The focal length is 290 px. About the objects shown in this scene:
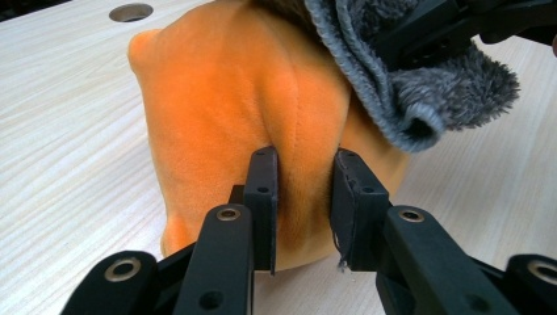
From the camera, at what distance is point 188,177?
104 mm

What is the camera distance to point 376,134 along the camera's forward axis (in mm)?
108

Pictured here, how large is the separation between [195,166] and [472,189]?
0.587 ft

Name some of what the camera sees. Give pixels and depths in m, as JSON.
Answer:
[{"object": "soft orange plush toy", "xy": [263, 99], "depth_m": 0.095}]

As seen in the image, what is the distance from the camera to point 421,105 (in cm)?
10.5

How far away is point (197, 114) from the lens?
0.348 feet

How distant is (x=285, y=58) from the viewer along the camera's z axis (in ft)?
0.30

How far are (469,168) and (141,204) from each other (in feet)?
0.72

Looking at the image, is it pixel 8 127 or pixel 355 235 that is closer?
pixel 355 235

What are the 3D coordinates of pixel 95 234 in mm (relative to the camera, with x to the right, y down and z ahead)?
(-105, 44, 162)

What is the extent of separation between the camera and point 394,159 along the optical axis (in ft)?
0.39

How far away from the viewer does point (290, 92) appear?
91 millimetres

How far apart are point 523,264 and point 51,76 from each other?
1.099 ft

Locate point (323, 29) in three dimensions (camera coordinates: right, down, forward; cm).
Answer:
(1.6, -4.5, 10.0)

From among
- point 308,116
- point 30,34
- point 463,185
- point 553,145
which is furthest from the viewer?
point 30,34

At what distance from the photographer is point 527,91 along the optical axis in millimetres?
254

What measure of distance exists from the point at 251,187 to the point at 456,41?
0.10 metres

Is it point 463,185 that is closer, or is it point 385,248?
point 385,248
